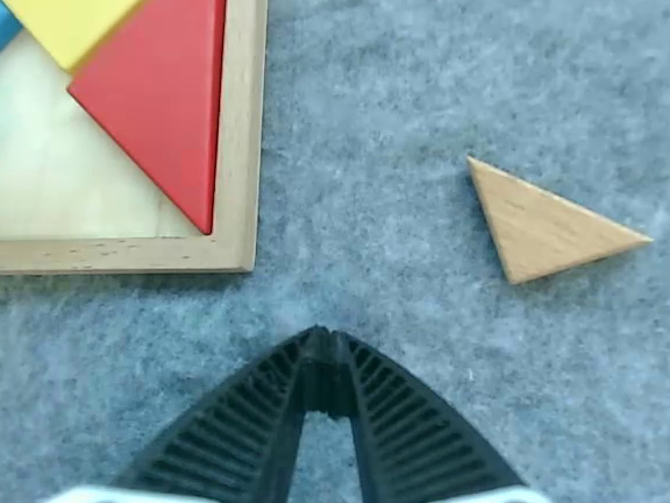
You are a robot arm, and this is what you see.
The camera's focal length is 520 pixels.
(1) how far apart the tray near (251, 137) and the plain wooden triangle near (541, 227)
Answer in cm.
Solution: 8.2 cm
(2) how far the spot at (432, 430) from the spot at (270, 235)
Answer in cm.
Solution: 7.5 cm
(3) From the camera, how far is the plain wooden triangle near (541, 227) (cm)?
Solution: 12.4 cm
(4) Would you say the tray near (251, 137) lies more than 30 cm from where the camera is? (Y/N)
Solution: N
(5) Need depth of the spot at (312, 310) from the camera. Answer in cm.
Solution: 14.1 cm
(6) Which is farther out, the spot at (432, 430) or the spot at (422, 328)?
Solution: the spot at (422, 328)
(7) What's the as-the-crow-flies distance from the spot at (533, 320) to the spot at (222, 240) (cm)?
Solution: 8.4 cm
(8) I need to know: is the spot at (1, 78) nearer the camera than the spot at (533, 320) is? (Y/N)
Solution: N
